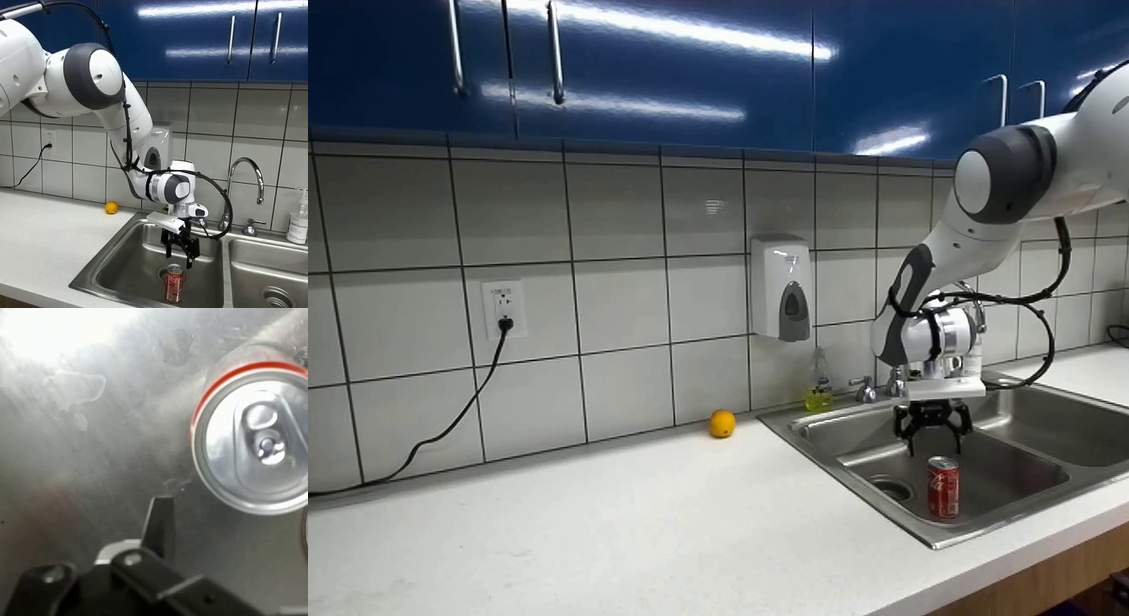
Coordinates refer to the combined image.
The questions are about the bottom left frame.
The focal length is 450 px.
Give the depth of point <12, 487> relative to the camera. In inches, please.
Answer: Close to 10.4 in.
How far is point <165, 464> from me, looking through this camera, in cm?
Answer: The camera is 26.6 cm from point <165, 464>.
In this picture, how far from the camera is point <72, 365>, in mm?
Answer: 260 mm from the camera.
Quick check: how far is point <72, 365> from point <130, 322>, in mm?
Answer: Approximately 41 mm.
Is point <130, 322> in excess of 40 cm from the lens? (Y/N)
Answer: N
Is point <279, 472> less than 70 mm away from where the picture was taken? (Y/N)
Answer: N
